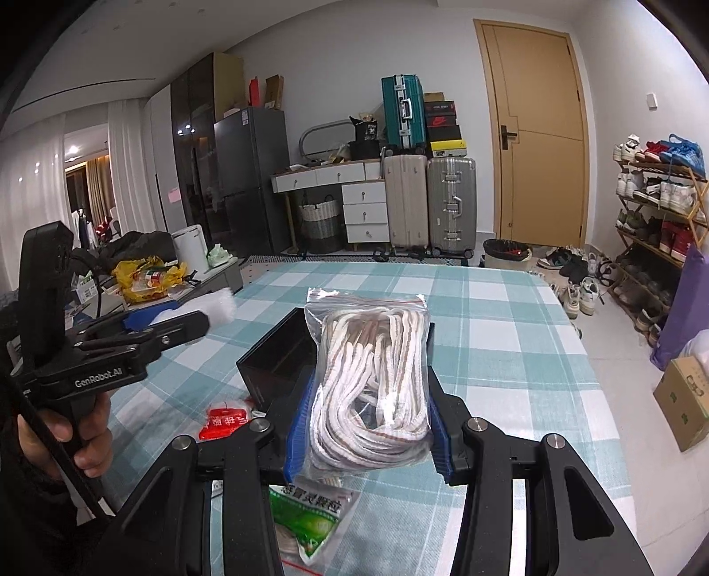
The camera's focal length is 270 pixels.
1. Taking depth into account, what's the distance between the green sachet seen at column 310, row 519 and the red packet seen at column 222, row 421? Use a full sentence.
Taking depth into account, the green sachet seen at column 310, row 519 and the red packet seen at column 222, row 421 are 135 mm apart.
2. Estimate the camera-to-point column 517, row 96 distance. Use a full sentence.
Point column 517, row 96 appears at a camera distance of 1489 mm.
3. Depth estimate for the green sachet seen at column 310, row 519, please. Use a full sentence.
From the lens, the green sachet seen at column 310, row 519 is about 145 mm away.
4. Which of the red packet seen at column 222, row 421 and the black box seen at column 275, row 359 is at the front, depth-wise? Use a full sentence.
The nearer to the camera, of the red packet seen at column 222, row 421 and the black box seen at column 275, row 359, is the red packet.
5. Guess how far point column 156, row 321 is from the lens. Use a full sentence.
Point column 156, row 321 lies at roughly 180 mm from the camera.
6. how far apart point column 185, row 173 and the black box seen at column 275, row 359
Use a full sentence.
In the real scene, point column 185, row 173 and the black box seen at column 275, row 359 are separated by 3193 mm, point to point.
